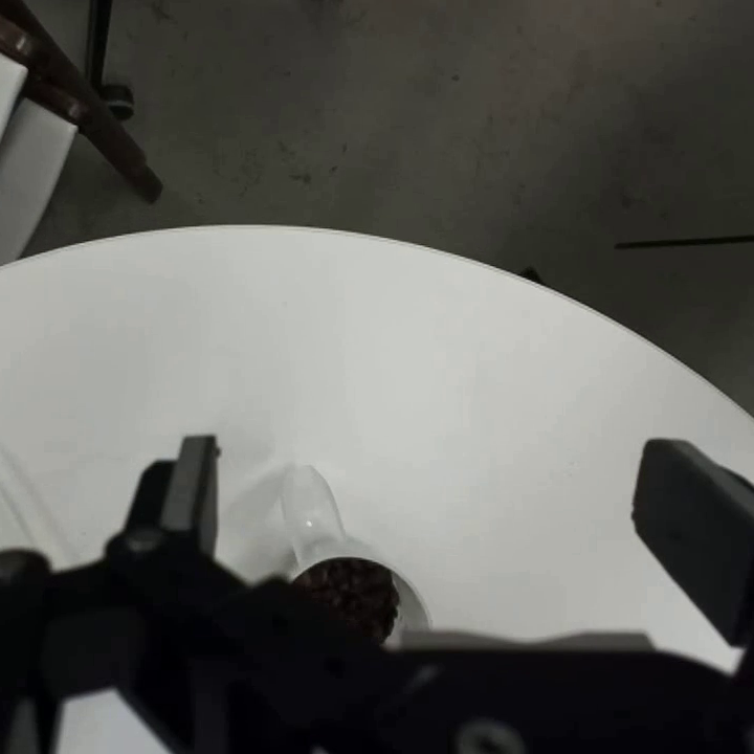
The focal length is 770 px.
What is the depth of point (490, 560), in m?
0.46
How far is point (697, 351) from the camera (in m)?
1.26
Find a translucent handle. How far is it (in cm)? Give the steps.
Position in the image: (313, 525)
Endpoints: (285, 522), (336, 506)
Apparent size = sqrt((336 - 285)**2 + (522 - 506)**2) = 53 px
True size ~ 3.2 cm
Depth = focal length * true size / apparent size = 770 * 3.2 / 53 = 46.5 cm
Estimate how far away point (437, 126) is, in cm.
130.0
